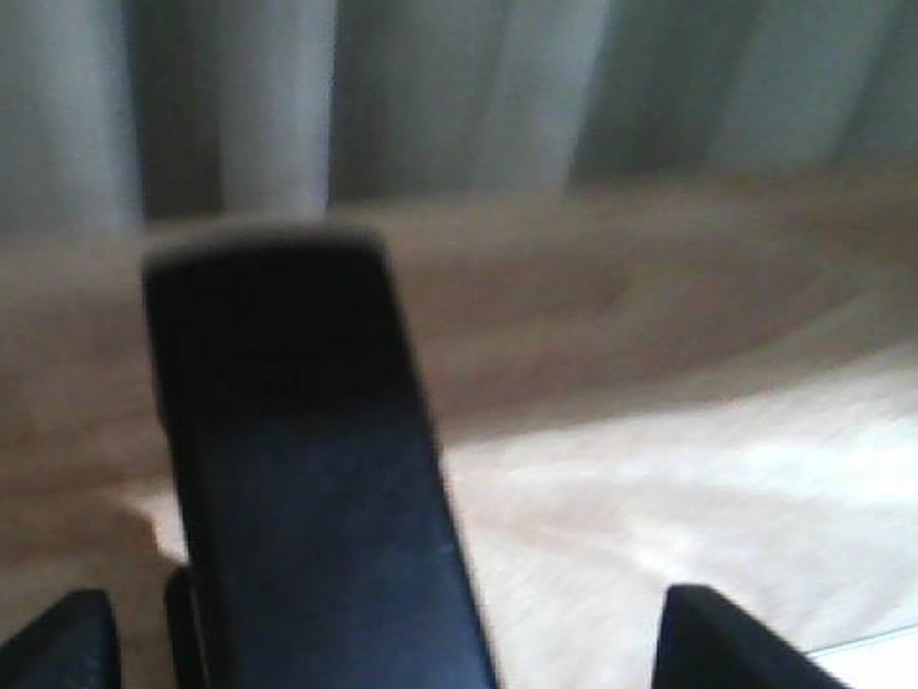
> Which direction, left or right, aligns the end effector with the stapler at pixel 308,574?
The answer is left.
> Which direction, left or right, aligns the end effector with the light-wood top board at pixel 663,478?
The answer is right.
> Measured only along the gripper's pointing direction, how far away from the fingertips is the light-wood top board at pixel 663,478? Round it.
Around 0.11 m to go.
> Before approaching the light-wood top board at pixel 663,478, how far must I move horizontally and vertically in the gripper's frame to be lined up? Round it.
It's 0.07 m to the right and 0.03 m down.
